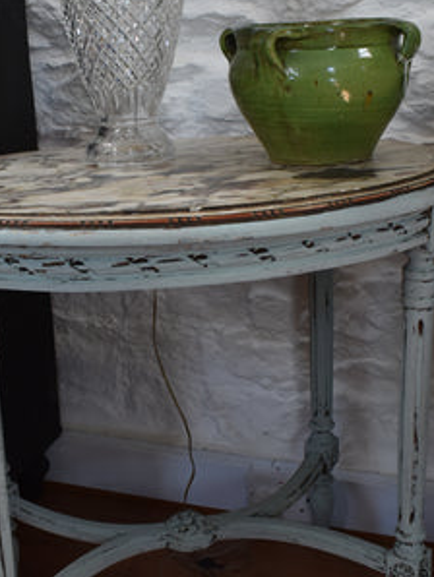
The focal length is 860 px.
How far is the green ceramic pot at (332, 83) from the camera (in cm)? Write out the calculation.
Edges: (219, 42), (421, 42)
Actual span ≈ 26.5 cm
Span in the image = 421 - 219 = 202 px
Distance from the camera = focal length · actual span / span in the image = 860 · 26.5 / 202 = 112.8 cm
